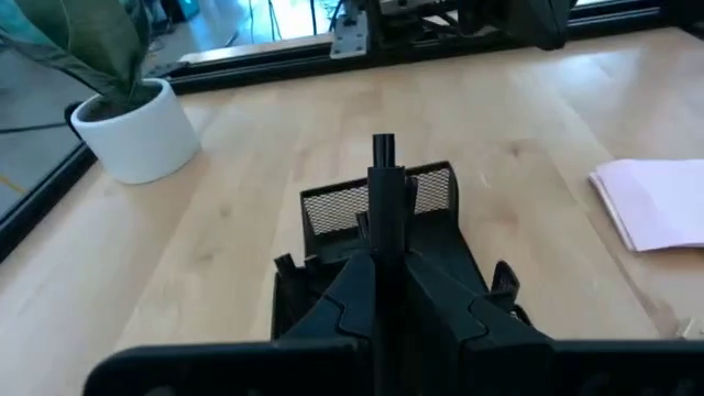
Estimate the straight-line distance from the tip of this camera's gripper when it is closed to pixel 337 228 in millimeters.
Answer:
147

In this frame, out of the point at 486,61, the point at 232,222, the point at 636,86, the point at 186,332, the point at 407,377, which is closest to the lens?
the point at 407,377

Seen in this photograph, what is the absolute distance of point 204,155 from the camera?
40.2 cm

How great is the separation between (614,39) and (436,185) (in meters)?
0.402

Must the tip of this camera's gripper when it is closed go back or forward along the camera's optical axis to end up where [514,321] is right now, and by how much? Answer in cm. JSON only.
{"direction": "back", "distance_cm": 4.6}

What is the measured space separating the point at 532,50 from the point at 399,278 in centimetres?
49.5

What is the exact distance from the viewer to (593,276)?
220 millimetres

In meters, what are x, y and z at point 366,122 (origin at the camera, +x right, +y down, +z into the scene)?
(0.013, -0.088, 0.399)

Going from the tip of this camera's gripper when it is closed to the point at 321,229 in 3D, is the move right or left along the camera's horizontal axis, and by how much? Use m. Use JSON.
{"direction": "left", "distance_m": 0.034}

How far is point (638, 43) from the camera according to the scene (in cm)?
44.3

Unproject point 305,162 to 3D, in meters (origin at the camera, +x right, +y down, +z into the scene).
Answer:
(-0.050, -0.040, 0.360)

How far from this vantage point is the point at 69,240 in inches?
12.84

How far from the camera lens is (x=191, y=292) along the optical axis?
0.260 meters

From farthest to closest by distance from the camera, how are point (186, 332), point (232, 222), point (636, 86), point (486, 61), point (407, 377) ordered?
point (486, 61)
point (636, 86)
point (232, 222)
point (186, 332)
point (407, 377)

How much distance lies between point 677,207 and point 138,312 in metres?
0.373

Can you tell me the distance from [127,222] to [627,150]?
0.452m

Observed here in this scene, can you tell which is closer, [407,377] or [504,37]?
[407,377]

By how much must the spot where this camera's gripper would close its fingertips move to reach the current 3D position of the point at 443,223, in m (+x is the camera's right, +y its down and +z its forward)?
(0.053, -0.003, 0.142)

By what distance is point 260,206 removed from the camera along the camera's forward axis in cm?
32.1

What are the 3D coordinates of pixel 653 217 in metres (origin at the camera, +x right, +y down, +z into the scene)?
(0.193, 0.010, 0.227)

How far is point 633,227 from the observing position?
0.230 meters

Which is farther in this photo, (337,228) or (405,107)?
(405,107)

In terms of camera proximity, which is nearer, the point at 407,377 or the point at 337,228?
the point at 407,377

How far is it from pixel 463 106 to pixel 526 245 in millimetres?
201

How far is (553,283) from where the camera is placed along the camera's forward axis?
0.221 metres

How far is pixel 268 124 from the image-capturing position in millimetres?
432

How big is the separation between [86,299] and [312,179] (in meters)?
0.204
